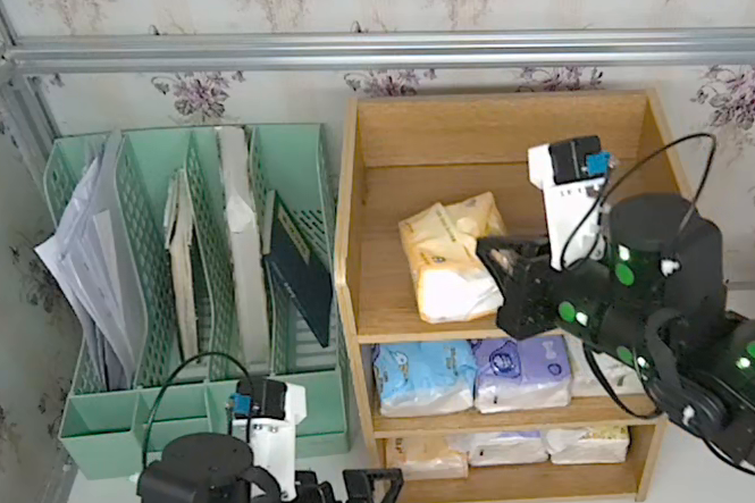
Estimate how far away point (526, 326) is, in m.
0.618
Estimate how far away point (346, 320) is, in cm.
72.9
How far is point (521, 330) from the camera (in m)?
0.617
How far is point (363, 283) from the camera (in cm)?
79.6
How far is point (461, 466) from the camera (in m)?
0.987
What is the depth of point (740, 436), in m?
0.510
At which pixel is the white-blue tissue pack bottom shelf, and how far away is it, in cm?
(511, 446), 97.9 cm
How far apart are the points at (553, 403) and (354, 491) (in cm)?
30.2
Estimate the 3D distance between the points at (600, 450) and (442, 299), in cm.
37.4
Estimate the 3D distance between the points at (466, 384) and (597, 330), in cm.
28.6
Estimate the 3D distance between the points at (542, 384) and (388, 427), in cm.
16.7
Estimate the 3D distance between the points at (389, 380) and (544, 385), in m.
0.160
